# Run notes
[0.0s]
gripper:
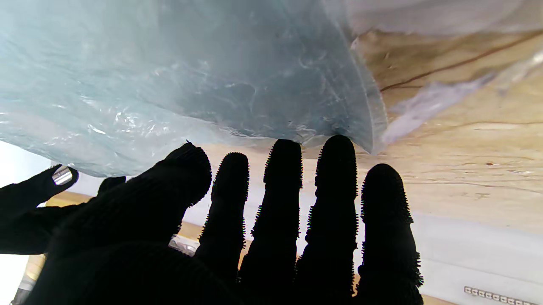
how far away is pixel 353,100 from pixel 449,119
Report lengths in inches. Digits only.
1.4
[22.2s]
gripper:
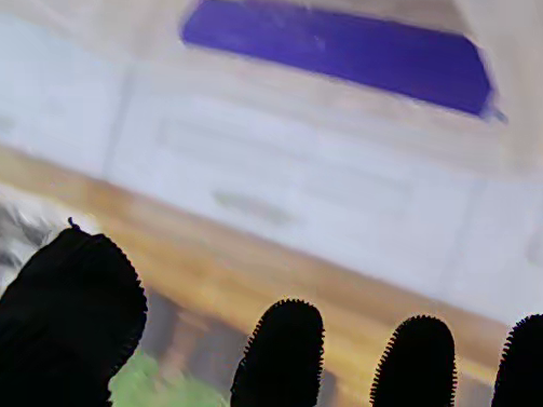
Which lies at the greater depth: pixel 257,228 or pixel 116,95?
pixel 116,95
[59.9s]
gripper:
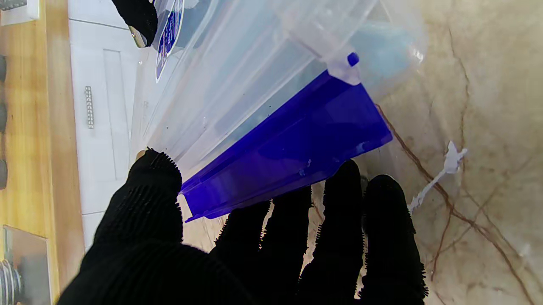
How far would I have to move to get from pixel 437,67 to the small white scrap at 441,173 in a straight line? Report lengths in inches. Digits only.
1.8
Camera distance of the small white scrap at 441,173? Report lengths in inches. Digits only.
4.0
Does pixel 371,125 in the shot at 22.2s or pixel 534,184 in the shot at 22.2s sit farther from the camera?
pixel 371,125 in the shot at 22.2s
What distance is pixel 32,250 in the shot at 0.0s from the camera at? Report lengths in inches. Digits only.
8.4
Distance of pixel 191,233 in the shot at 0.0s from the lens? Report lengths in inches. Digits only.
24.7
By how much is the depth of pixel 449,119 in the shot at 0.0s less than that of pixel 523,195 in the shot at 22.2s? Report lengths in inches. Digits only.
12.9
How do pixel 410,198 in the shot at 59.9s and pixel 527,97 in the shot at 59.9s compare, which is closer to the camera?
pixel 527,97 in the shot at 59.9s
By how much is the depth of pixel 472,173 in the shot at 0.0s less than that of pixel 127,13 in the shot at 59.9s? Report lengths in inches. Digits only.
0.9
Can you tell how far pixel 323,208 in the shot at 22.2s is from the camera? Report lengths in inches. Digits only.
19.1
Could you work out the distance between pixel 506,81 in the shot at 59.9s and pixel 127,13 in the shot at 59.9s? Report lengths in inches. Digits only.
8.0
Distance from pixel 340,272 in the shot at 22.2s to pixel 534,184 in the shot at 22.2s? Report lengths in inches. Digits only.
6.3
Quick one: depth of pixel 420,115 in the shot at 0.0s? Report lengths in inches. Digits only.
3.3
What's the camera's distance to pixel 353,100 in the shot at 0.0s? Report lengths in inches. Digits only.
3.2
